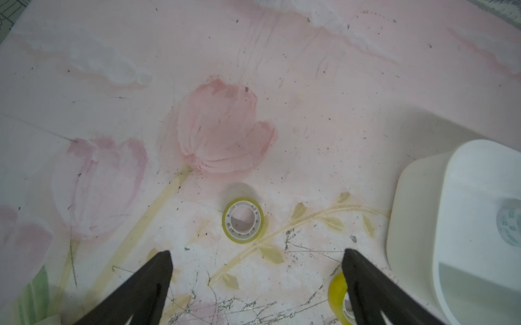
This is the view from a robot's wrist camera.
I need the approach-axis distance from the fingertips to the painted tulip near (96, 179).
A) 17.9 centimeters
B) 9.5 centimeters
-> B)
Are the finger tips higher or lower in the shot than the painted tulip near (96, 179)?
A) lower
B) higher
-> A)
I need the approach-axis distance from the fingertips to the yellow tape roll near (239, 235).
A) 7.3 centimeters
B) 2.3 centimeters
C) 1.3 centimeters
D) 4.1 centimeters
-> A)
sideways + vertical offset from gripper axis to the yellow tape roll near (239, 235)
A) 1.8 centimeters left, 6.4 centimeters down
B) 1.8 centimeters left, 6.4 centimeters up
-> A)
